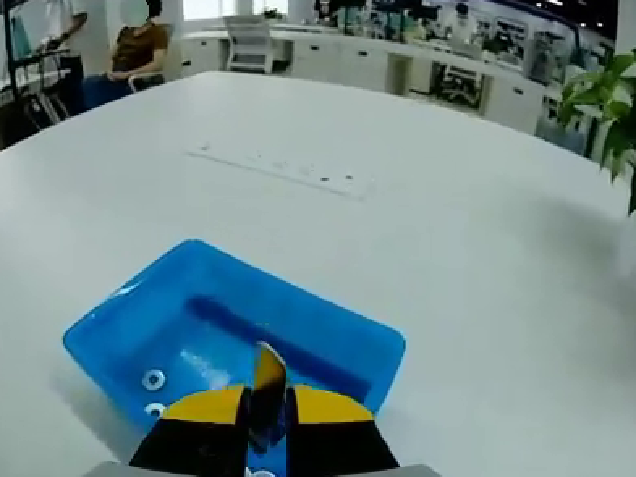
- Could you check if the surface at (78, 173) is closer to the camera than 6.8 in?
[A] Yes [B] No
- [B]
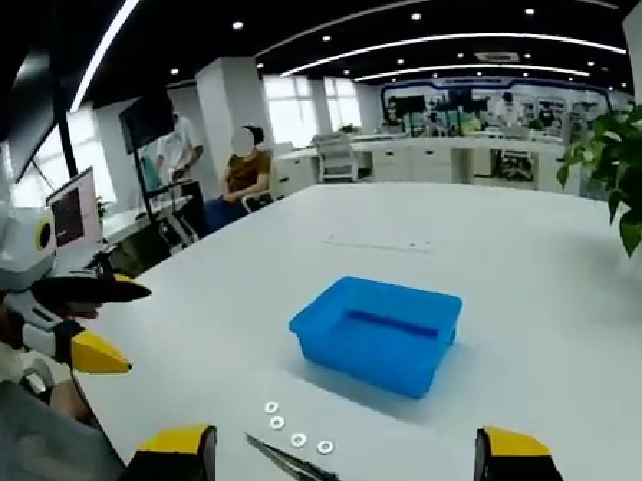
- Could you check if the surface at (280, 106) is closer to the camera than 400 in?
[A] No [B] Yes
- [B]
